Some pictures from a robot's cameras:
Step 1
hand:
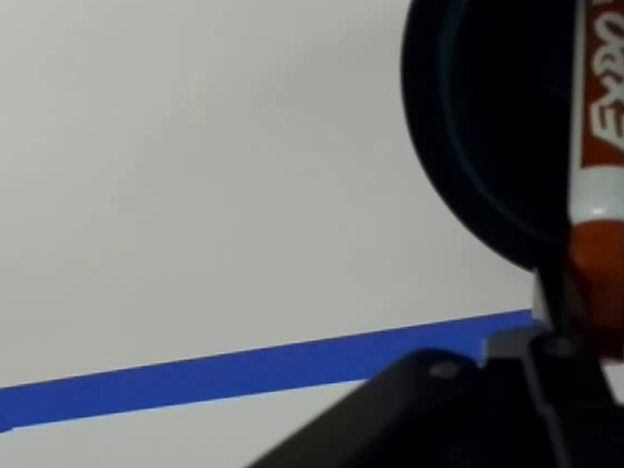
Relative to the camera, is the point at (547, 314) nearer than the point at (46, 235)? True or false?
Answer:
true
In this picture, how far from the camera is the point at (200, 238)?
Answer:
~31.7 centimeters
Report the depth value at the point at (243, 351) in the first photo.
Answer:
~34.5 centimeters
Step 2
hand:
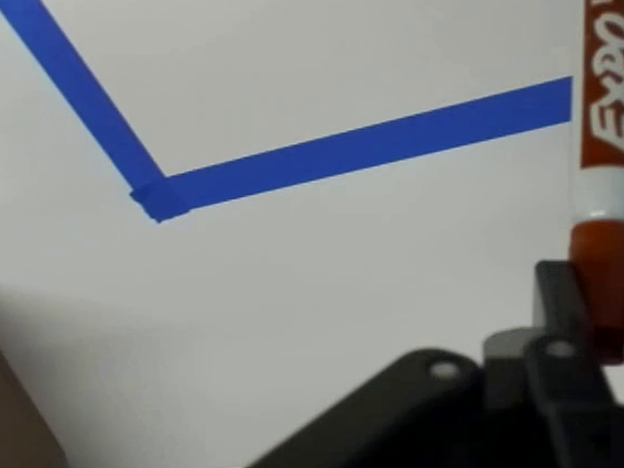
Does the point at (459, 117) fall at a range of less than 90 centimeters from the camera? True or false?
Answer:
true
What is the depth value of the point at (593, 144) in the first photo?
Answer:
~15.7 centimeters
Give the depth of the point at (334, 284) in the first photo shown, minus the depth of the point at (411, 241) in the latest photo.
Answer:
-13.1 centimeters
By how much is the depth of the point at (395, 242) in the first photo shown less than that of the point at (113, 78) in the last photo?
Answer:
12.5 centimeters
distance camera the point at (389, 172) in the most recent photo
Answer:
~41.8 centimeters
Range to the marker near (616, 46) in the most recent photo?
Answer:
~16.9 centimeters
